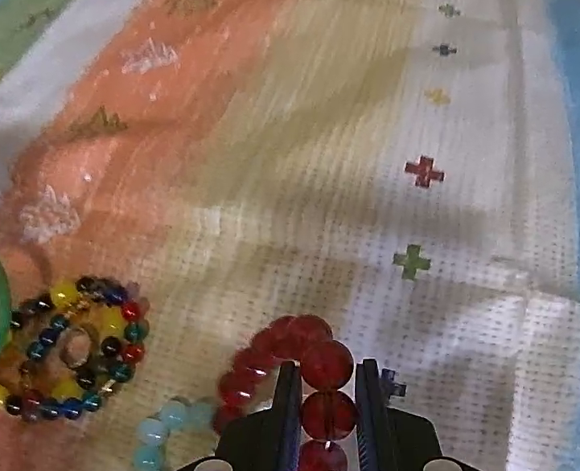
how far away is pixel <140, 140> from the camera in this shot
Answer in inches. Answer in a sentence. From the viewpoint of this photo, pixel <140, 140> is 10.6 in away.
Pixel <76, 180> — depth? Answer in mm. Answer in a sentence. The camera is separated from pixel <76, 180> by 257 mm.
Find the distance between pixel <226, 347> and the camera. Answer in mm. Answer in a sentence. In camera coordinates, pixel <226, 347> has a depth of 203 mm.
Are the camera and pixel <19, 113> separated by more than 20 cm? Yep
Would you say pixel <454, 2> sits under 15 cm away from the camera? Nope
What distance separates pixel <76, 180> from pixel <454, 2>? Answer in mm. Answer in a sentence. Pixel <454, 2> lies at a distance from pixel <76, 180> of about 297 mm.
